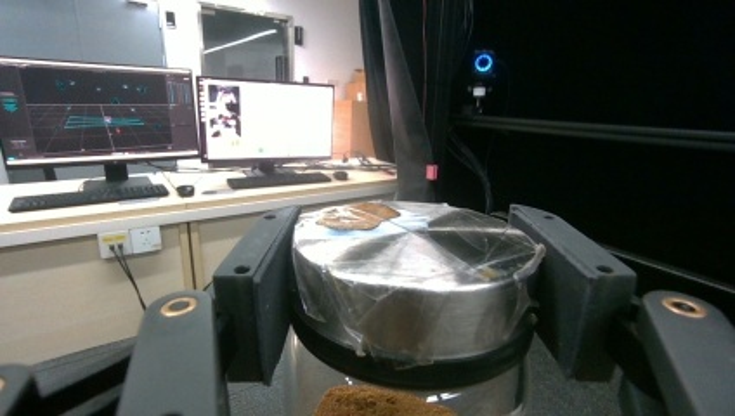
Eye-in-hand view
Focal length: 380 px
Prompt: Determine whether the spot at pixel (175, 205) or the lid seen at (413, 279) is closer to the camera.
Response: The lid seen at (413, 279)

Prompt: For this image, determine the depth of the spot at pixel (543, 252). Report lengths in cm. No need to be exact.
Response: 8 centimetres

Prompt: What's the distance from my viewpoint to the spot at pixel (267, 94) in cm? No need to be exact.
Response: 167 centimetres

Prompt: Range to the spot at pixel (35, 77) in cm? No need to be exact.
Response: 123 centimetres

Prompt: Between the lid seen at (413, 279) and the spot at pixel (512, 361), what's the distance in cm? No need to be exact.
Response: 3 centimetres

Prompt: I want to know how far the spot at pixel (403, 299) is from the camera. Report lengths in cm. No need to be exact.
Response: 7 centimetres

Prompt: How far is the spot at pixel (512, 361) from me, looking through this camera in cm? No need to be exact.
Response: 7 centimetres

